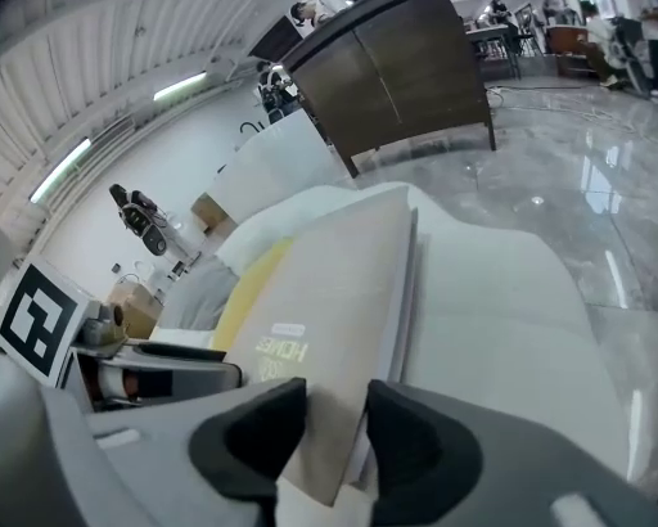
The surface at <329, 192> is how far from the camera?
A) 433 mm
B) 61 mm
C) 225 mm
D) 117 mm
A)
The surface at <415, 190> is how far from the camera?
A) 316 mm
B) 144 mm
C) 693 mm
A)
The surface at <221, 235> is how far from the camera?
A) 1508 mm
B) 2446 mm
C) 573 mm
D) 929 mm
B)
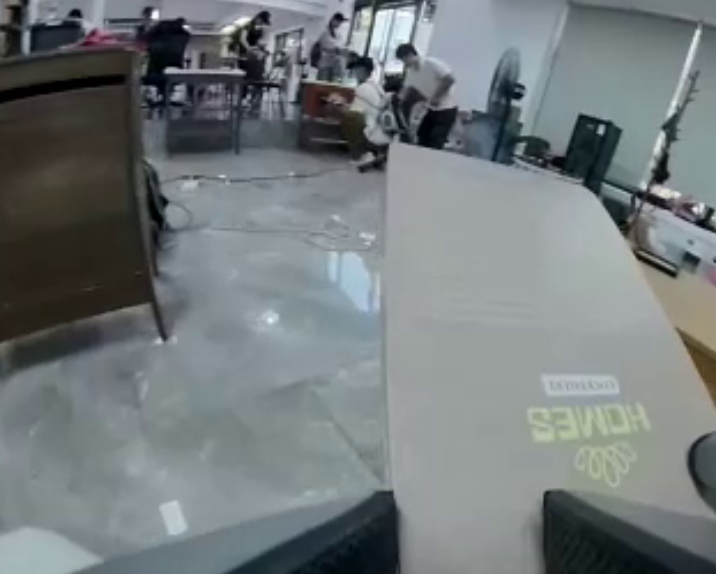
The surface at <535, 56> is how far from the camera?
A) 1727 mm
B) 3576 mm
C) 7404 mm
B)
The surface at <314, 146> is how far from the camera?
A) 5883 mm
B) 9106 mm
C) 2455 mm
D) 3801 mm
D)
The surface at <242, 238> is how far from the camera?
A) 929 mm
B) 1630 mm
B)
